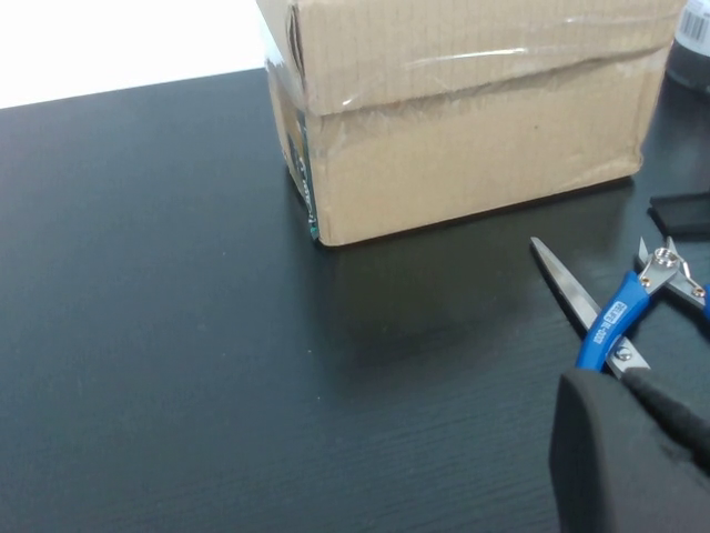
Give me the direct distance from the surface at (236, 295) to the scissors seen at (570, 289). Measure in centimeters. around 16.3 cm
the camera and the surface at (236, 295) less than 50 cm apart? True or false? true
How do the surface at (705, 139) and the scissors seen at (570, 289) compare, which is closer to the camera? the scissors seen at (570, 289)
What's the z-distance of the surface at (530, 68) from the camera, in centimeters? around 32.0 cm
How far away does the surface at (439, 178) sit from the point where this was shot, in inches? around 13.9 in
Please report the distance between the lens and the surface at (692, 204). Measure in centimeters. around 37.1 cm
